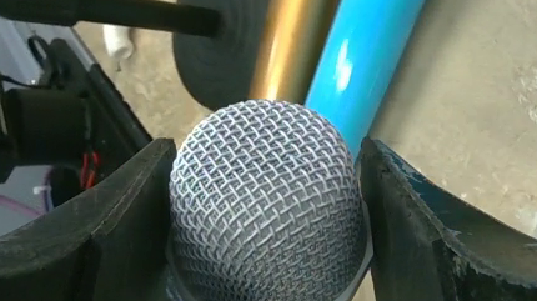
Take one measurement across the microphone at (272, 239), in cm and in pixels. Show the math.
True size: about 4.3 cm
Edges: (170, 239), (370, 239)
Size in the image = 370 - 170 = 200 px
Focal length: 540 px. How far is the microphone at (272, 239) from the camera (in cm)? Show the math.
Distance from the camera = focal length * true size / size in the image = 540 * 4.3 / 200 = 11.6 cm
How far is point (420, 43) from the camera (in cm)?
25.3
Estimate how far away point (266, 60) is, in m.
0.278
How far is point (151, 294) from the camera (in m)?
0.103
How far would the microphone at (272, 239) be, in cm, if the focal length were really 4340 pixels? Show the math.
Distance from the camera = focal length * true size / size in the image = 4340 * 4.3 / 200 = 93.3 cm
